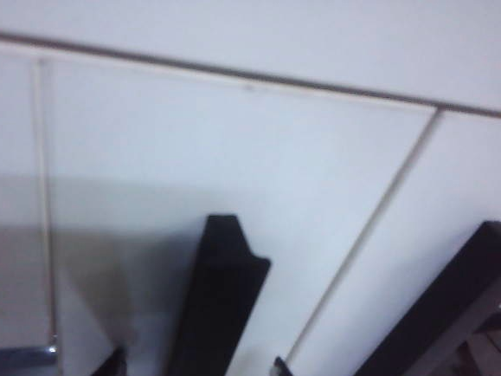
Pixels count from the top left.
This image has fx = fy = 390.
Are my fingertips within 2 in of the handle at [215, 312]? Yes.
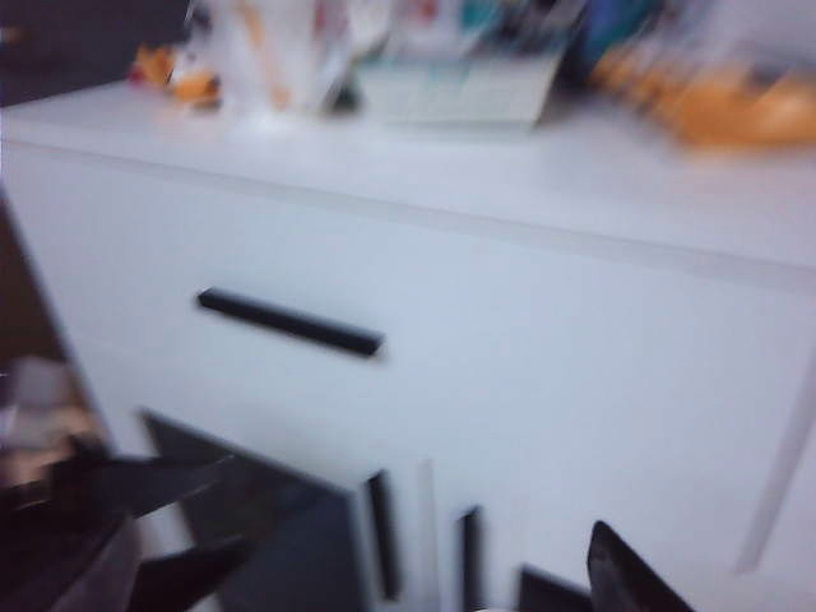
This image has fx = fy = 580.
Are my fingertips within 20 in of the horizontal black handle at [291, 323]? Yes.
